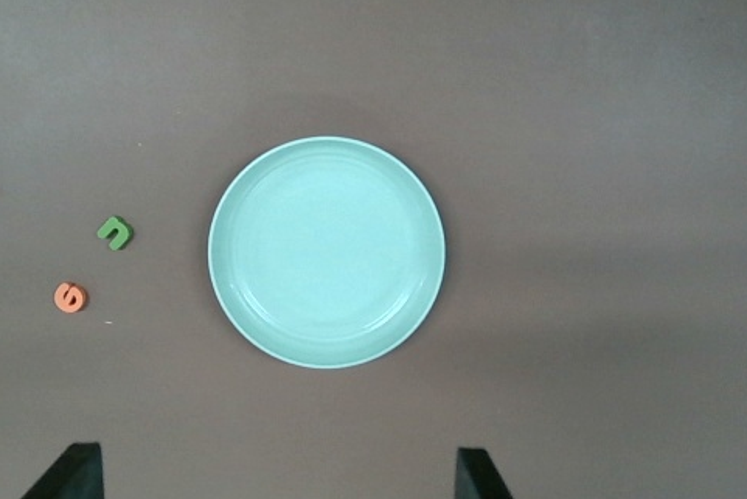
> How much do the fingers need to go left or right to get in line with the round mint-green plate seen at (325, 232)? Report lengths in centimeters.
Right 1.6 centimeters
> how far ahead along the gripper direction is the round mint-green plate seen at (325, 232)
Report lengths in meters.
0.362 meters
